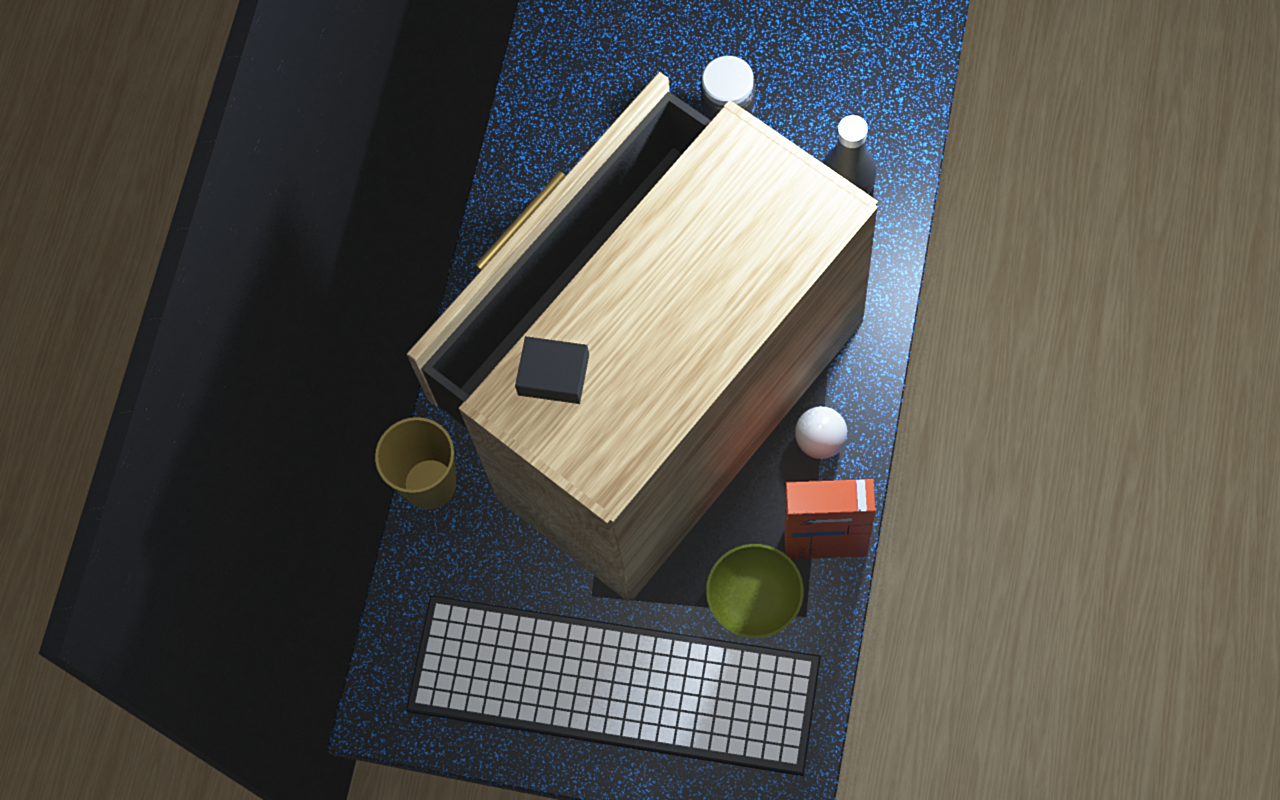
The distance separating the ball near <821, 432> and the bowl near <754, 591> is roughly 0.2 m.
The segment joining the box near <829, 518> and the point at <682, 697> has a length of 0.3 m.
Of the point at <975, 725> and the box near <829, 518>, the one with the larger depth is the point at <975, 725>.
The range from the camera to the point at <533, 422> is 1.9 m.
